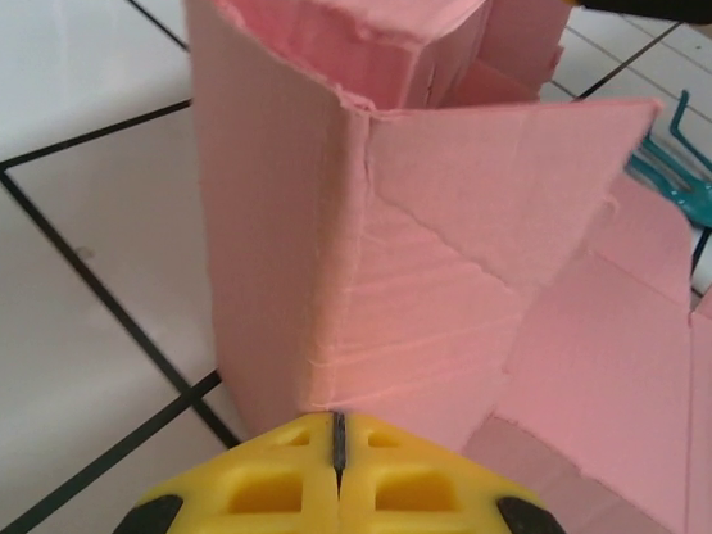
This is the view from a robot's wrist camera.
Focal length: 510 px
* **the teal rake at pixel column 681, row 170 depth estimate:** 11.5 inches
* **measured depth of the point at column 698, row 331:** 8.6 inches
* **the point at column 640, row 440 depth:** 6.9 inches
* **the point at column 134, row 461 vs the point at column 48, row 103 farther:** The point at column 48, row 103
* **more distant: the point at column 358, row 498 or the point at column 157, row 43:** The point at column 157, row 43
* **estimated depth of the point at column 126, row 198:** 6.5 inches
* **d(the teal rake at pixel column 681, row 170, the point at column 157, row 43):** 11.3 inches
